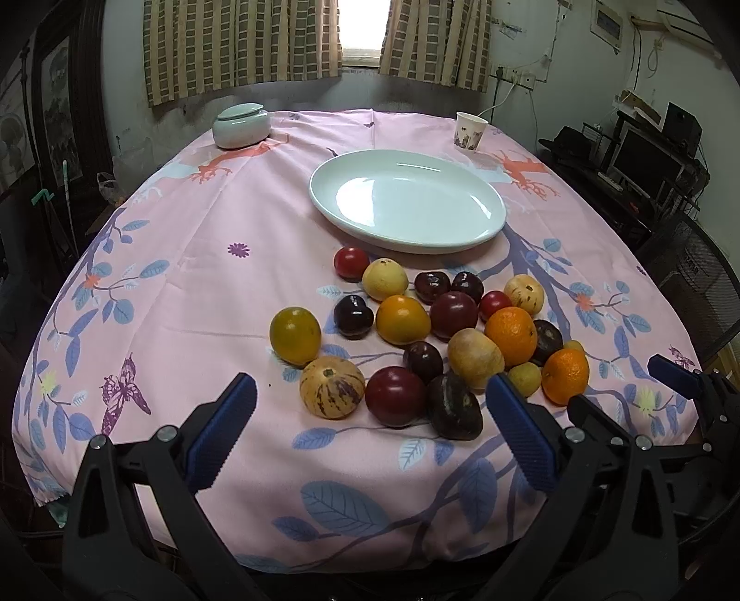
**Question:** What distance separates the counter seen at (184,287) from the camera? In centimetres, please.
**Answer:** Roughly 24.6 cm.

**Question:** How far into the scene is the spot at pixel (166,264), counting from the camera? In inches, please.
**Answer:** About 10.4 in.

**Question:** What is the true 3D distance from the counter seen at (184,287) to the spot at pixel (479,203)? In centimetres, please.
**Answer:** That's roughly 38.5 cm.

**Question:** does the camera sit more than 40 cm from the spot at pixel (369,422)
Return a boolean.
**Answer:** false

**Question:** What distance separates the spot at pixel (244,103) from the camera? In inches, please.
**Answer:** It's 38.9 in away.

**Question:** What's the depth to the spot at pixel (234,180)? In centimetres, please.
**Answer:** Looks like 40.2 cm.

